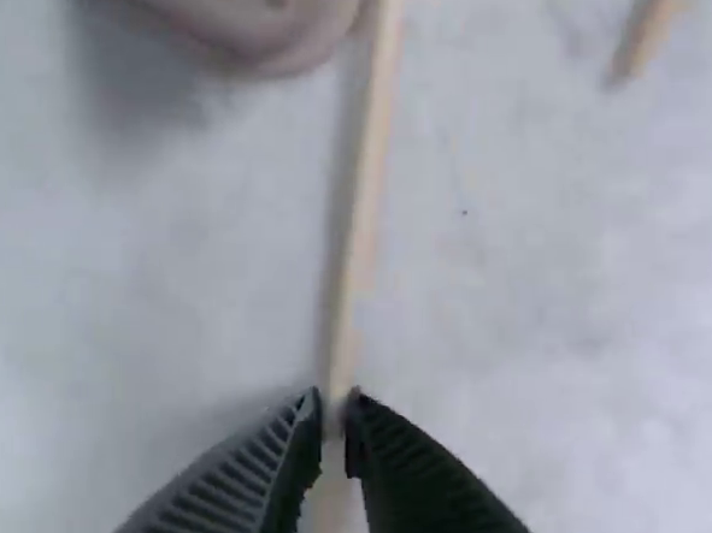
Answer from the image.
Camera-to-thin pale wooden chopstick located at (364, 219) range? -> 11.7 centimetres
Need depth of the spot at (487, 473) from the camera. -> 13.6 centimetres
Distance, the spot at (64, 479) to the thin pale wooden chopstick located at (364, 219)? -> 10.7 centimetres
